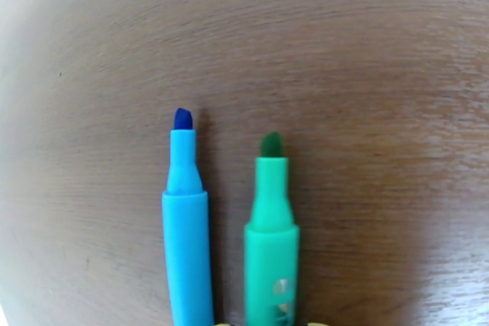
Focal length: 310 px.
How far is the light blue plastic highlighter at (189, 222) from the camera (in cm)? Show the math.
Actual span ≈ 1.4 cm
Edges: (163, 224), (208, 222)
Span in pixels = √((208 - 163)² + (224 - 222)²) = 45 px
Depth = focal length × actual span / span in pixels = 310 × 1.4 / 45 = 9.6 cm
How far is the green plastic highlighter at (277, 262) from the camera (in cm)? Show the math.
Actual span ≈ 1.5 cm
Edges: (244, 262), (298, 262)
Span in pixels = 298 - 244 = 54 px
Depth = focal length × actual span / span in pixels = 310 × 1.5 / 54 = 8.6 cm
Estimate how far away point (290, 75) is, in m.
0.084
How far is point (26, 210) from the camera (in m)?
0.148
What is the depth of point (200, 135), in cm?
9.6
